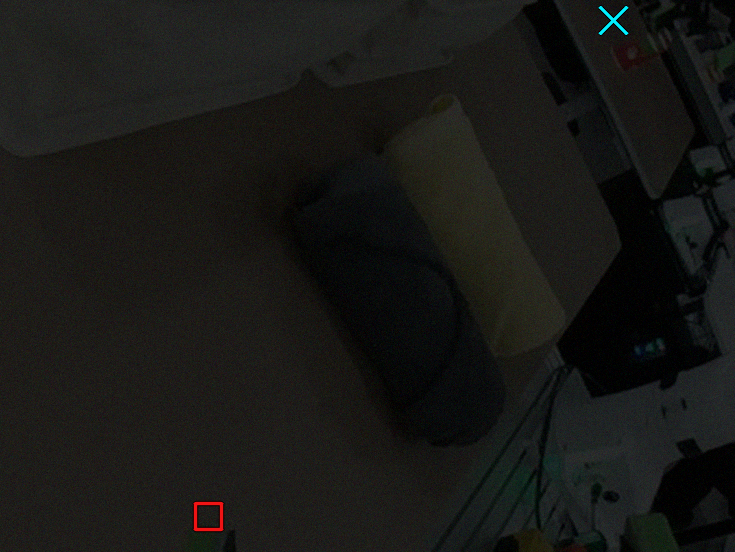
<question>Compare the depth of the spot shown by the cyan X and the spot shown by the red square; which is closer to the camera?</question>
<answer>The spot shown by the red square.</answer>
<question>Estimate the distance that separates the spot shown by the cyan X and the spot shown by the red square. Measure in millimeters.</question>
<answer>2253 mm.</answer>
